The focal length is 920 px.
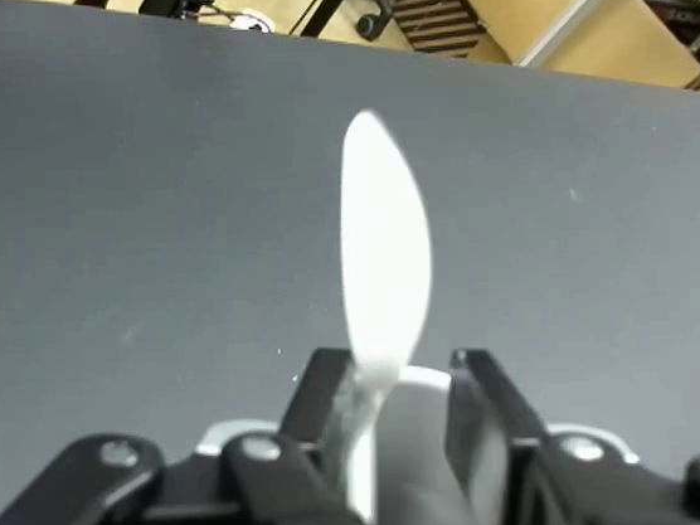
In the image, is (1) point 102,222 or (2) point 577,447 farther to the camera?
(1) point 102,222

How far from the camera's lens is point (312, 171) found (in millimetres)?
449

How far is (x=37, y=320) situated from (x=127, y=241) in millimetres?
59

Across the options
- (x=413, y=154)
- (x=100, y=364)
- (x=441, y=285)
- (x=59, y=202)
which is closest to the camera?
(x=100, y=364)

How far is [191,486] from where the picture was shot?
0.377ft

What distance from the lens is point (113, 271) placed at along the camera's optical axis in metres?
0.335

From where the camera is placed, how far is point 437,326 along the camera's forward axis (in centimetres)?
42.7

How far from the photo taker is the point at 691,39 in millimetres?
2202

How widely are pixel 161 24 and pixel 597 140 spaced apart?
0.338m

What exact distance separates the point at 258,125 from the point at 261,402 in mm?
163

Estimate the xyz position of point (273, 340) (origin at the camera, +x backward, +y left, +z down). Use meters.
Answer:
(-0.360, 0.030, 0.031)

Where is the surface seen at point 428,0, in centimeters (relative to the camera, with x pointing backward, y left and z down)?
(-243.4, -19.2, -66.6)

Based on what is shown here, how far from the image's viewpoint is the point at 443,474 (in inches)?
6.92

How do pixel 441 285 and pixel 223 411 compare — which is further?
pixel 441 285

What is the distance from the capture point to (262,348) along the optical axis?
354 millimetres

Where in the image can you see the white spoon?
(383, 234)

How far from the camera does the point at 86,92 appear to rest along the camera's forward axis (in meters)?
0.390

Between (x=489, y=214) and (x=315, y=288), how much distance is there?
15.9cm
